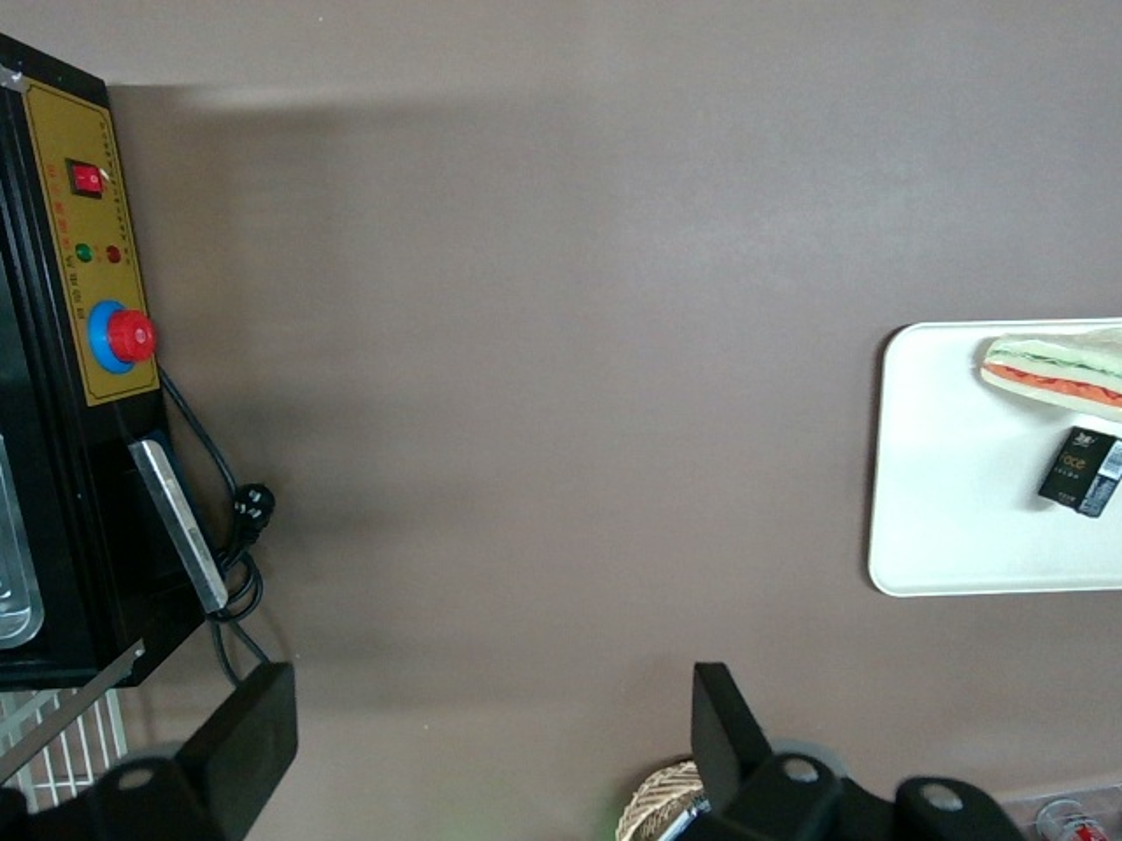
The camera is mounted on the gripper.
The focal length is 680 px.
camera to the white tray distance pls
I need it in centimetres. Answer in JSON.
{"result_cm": 61.8}
